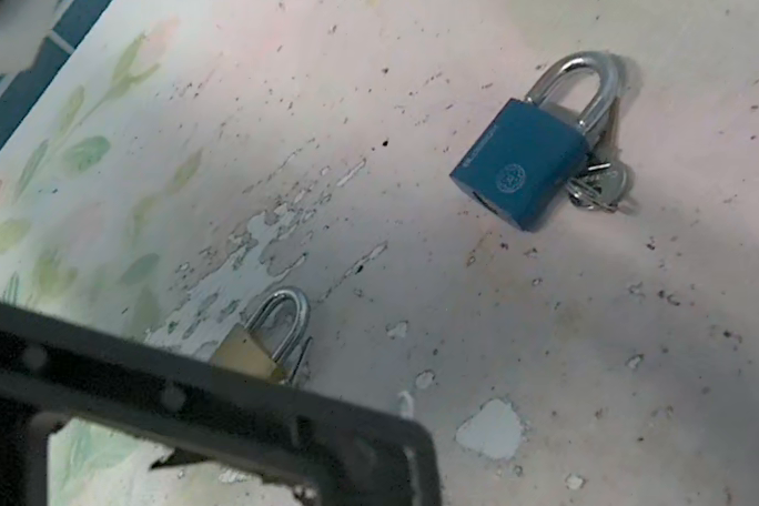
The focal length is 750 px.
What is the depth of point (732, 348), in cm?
19.9
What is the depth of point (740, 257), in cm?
20.9
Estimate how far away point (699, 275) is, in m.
0.213
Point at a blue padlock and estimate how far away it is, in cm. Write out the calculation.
Location: (534, 145)
Edge pixels: (488, 208), (611, 55)
Apparent size = sqrt((611 - 488)^2 + (208 - 55)^2) = 196 px
True size: about 6.5 cm
Distance = focal length * true size / apparent size = 750 * 6.5 / 196 = 24.9 cm
